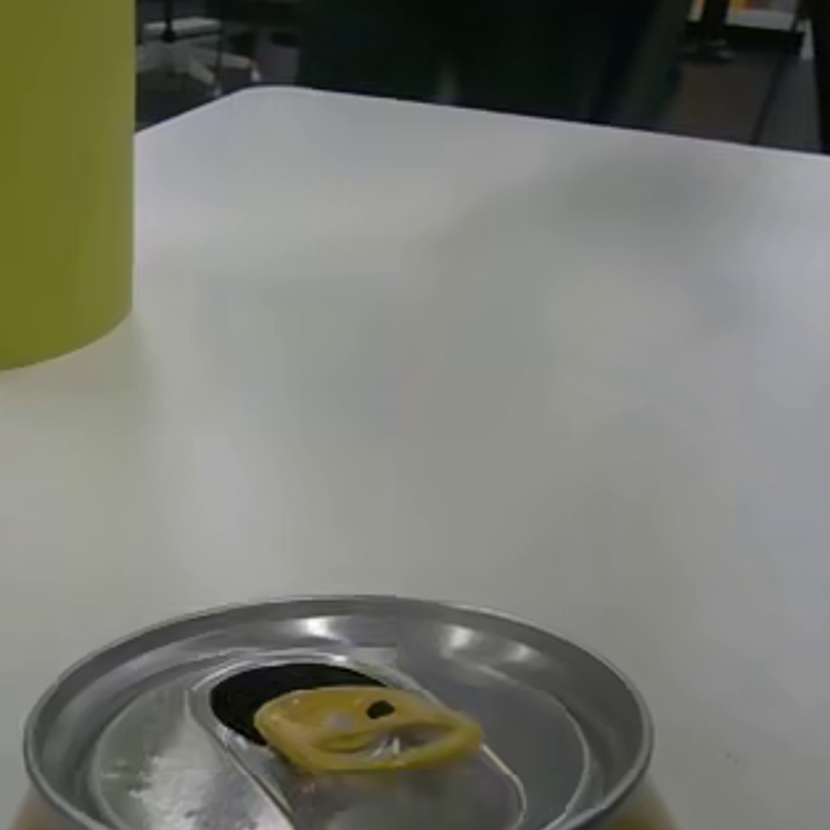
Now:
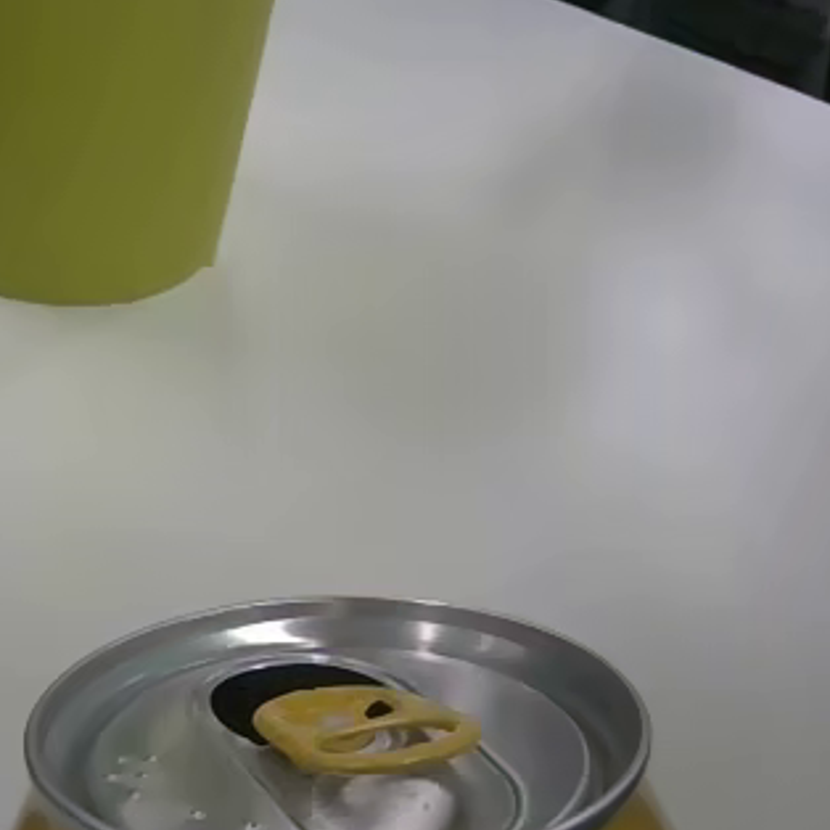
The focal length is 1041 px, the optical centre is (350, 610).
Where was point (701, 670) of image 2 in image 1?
[694, 643]
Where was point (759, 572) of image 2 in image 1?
[765, 538]
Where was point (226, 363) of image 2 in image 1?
[113, 408]
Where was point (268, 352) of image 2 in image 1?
[164, 395]
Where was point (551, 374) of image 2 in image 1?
[495, 383]
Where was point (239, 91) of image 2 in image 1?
[99, 129]
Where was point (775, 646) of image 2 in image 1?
[795, 610]
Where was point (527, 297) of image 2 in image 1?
[469, 324]
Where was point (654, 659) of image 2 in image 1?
[629, 637]
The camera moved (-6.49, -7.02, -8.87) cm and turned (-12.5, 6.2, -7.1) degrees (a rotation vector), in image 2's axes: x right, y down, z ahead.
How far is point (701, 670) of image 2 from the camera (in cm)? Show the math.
In image 1: (694, 643)
Lens distortion: small
Corrected for the turn = (694, 643) rotated by (12.5, -6.2, 7.1) degrees = (584, 451)
Disparity in y = 451 - 670 = -219 px
Pixels from centre = 451 - 610 = -159 px
Depth = (focal length × move down - pixels from centre × move ahead) / disparity = (1041 × (-7.02) - (-159) × (-8.87)) / (-219) = (-7307.82 - 1410.33) / (-219) = -8718.15 / (-219) = 39.8 cm
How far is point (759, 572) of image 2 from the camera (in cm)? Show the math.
In image 1: (765, 538)
Lens distortion: small
Corrected for the turn = (765, 538) rotated by (12.5, -6.2, 7.1) degrees = (671, 356)
Disparity in y = 356 - 572 = -216 px
Pixels from centre = 356 - 610 = -254 px
Depth = (focal length × move down - pixels from centre × move ahead) / disparity = (1041 × (-7.02) - (-254) × (-8.87)) / (-216) = (-7307.82 - 2252.98) / (-216) = -9560.8 / (-216) = 44.3 cm
